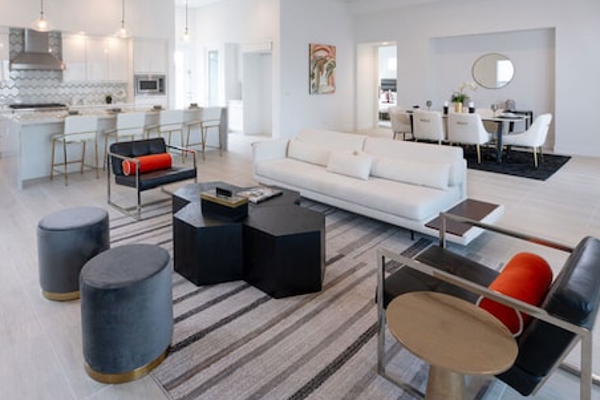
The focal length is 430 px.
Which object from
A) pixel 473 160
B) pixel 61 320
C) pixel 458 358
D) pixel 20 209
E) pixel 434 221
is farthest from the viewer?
pixel 473 160

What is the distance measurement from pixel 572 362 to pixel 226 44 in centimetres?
1005

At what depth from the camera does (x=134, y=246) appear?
232 centimetres

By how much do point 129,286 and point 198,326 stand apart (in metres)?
0.71

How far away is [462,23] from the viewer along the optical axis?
938 cm

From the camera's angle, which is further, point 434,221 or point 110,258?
point 434,221

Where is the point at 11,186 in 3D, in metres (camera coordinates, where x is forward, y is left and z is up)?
(5.47, 3.85, 0.17)

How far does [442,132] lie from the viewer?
26.4 ft

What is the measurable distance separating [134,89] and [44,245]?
23.3 ft

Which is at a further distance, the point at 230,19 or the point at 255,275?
the point at 230,19

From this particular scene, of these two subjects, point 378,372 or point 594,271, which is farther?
point 378,372

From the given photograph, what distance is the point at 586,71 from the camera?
319 inches

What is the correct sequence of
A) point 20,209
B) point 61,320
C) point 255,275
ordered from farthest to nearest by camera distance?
point 20,209 > point 255,275 > point 61,320

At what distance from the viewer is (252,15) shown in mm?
9665

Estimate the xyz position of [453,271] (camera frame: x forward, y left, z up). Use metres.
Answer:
(2.48, -0.82, -0.38)

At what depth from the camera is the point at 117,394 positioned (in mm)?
1999

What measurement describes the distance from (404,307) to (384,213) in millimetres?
2219

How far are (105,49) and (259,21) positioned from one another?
341 centimetres

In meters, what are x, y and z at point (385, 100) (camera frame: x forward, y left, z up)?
(15.04, -2.90, 3.45)

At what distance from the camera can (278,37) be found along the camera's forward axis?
9.16 meters

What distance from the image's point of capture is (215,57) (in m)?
11.2

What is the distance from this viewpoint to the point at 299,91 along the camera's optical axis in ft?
32.2

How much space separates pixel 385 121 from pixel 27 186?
10.4 meters
